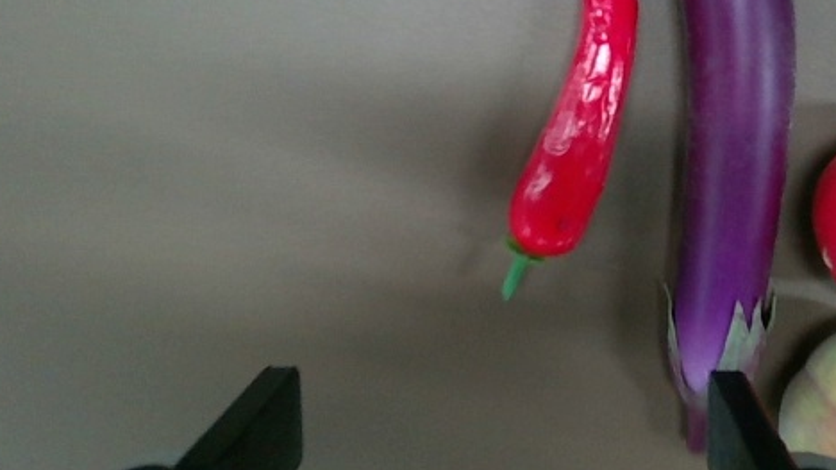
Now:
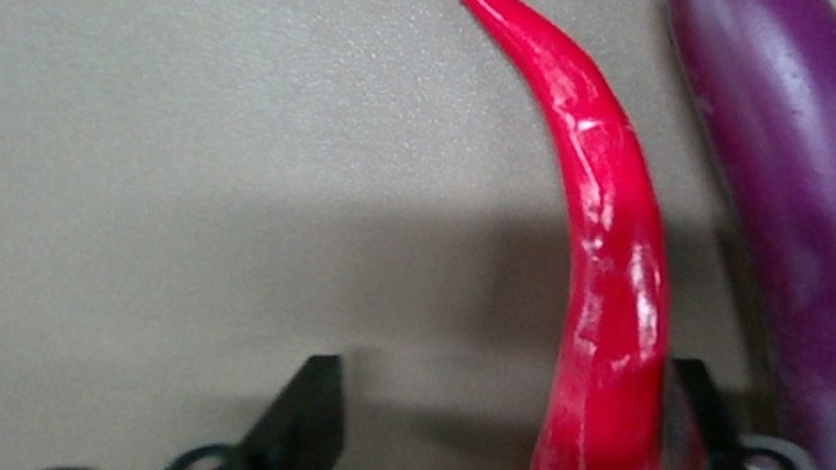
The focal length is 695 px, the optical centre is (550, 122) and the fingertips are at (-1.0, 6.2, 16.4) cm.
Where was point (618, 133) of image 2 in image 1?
out of view
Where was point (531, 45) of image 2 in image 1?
out of view
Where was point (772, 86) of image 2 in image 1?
out of view
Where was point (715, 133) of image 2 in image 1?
out of view
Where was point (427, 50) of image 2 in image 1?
out of view
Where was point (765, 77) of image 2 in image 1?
out of view
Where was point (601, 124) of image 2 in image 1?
out of view
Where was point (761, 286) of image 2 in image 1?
[689, 60]
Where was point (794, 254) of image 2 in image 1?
[709, 39]
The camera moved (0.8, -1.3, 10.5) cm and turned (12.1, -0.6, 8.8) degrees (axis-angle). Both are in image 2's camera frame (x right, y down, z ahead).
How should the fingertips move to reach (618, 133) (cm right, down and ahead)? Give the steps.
Match in image 1: out of view, so can't triangulate
Depth by eye ≈ 16.4 cm
Right of the camera = (x − centre x) × depth ÷ focal length = (618 − 550) × 16.4 ÷ 695 = 1.6 cm
Down from the camera = (y − centre y) × depth ÷ focal length = (133 − 122) × 16.4 ÷ 695 = 0.3 cm
Offset = (right, down, depth) − fingertips = (1.6, 0.3, 16.4) − (-1.0, 6.2, 16.4) = (2.6, -5.9, 0.0) cm
Is that point where the fingertips would close? no
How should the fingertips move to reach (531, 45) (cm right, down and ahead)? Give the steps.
Match in image 1: out of view, so can't triangulate
Depth by eye ≈ 16.7 cm
Right of the camera = (x − centre x) × depth ÷ focal length = (531 − 550) × 16.7 ÷ 695 = -0.5 cm
Down from the camera = (y − centre y) × depth ÷ focal length = (45 − 122) × 16.7 ÷ 695 = -1.9 cm
Offset = (right, down, depth) − fingertips = (-0.5, -1.9, 16.7) − (-1.0, 6.2, 16.4) = (0.5, -8.1, 0.3) cm
Is that point where the fingertips would close? no
